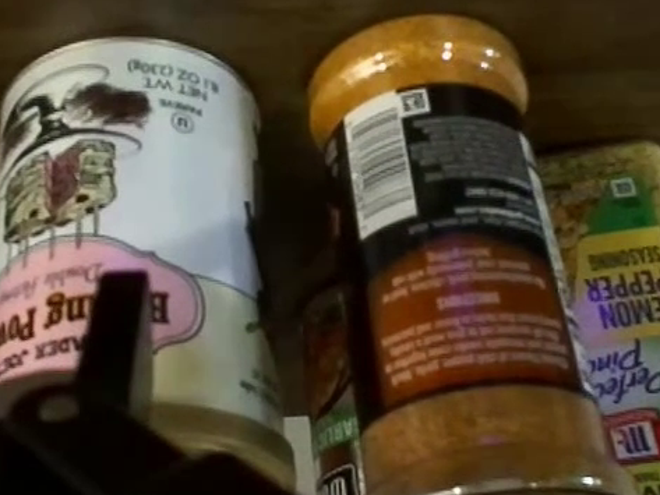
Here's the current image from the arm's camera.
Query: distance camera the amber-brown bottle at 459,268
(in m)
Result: 0.207 m.
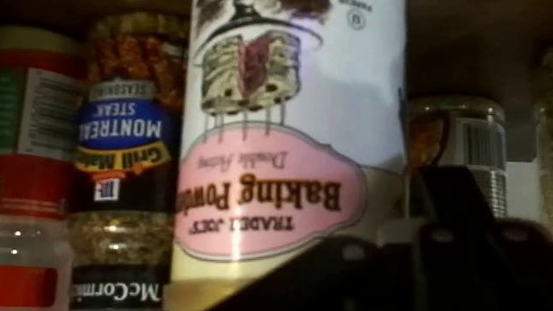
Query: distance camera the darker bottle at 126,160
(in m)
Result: 0.207 m.
